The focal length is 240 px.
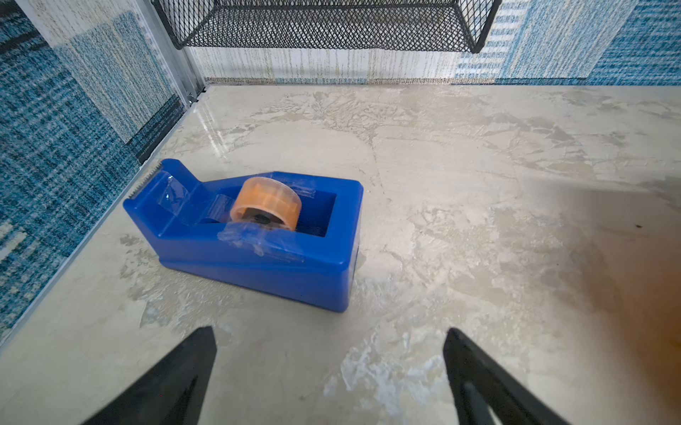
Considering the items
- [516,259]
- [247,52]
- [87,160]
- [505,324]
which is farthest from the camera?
[247,52]

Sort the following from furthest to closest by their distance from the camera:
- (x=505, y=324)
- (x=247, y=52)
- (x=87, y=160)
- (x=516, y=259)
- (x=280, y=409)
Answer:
(x=247, y=52), (x=87, y=160), (x=516, y=259), (x=505, y=324), (x=280, y=409)

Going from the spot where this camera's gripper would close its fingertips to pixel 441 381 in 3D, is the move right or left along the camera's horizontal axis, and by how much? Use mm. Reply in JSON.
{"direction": "right", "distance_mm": 69}

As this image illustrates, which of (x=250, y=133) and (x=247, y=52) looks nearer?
(x=250, y=133)

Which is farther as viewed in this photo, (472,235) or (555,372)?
(472,235)

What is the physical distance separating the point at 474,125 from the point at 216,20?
0.349 metres

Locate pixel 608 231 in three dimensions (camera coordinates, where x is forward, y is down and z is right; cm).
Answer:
(19.6, 2.0, 23.0)

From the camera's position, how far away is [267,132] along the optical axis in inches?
11.90

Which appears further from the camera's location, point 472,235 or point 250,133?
point 250,133

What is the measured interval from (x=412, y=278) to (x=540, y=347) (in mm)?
82

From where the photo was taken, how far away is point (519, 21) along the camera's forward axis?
329mm

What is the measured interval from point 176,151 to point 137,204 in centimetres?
16.5

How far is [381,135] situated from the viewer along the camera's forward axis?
0.288 metres

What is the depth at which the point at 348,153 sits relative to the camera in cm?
27.1

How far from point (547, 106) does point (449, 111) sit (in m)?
0.127

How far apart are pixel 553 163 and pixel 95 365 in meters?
0.420

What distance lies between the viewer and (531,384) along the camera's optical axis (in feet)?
0.455

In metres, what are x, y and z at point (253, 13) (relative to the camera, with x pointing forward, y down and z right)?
(0.323, -0.243, -0.100)

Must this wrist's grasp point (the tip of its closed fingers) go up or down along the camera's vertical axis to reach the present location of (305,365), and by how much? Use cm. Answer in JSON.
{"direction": "down", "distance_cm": 4.4}

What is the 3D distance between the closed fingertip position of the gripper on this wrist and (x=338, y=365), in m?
0.071

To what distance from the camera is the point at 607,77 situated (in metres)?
0.364

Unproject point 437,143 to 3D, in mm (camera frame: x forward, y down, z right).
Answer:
(274, -66, 126)

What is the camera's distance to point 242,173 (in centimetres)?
25.9

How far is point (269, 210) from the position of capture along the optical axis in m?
0.131

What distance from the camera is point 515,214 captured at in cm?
21.1

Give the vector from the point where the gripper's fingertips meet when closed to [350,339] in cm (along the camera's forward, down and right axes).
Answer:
(6.4, 3.2, 1.6)

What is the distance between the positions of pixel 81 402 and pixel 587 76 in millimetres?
663
